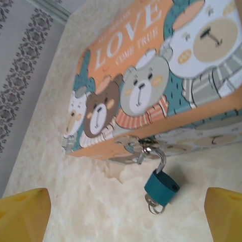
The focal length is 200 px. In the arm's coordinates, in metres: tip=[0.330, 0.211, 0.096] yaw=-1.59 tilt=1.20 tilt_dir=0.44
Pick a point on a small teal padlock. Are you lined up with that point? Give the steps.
Small teal padlock: at (161, 186)
Spot straight below the gripper: (214, 211)
Gap right in the image ≈ -0.027 m
Gap up in the image ≈ 0.019 m
Image right, in the arm's axes = (cos(yaw), sin(yaw)) = (cos(-1.59), sin(-1.59)) = (-0.019, -1.000)
Image up, in the arm's axes = (-sin(yaw), cos(yaw)) = (1.000, -0.019)
Move = gap right × image right + gap up × image up = -0.027 × (-0.019, -1.000) + 0.019 × (1.000, -0.019) = (0.020, 0.027) m
New position = tip + move = (0.330, 0.211) + (0.020, 0.027) = (0.350, 0.238) m
Distance to move = √(0.020² + 0.027²) = 0.034 m
Lined up (within 0.02 m)? 0.034 ≥ 0.02, so no
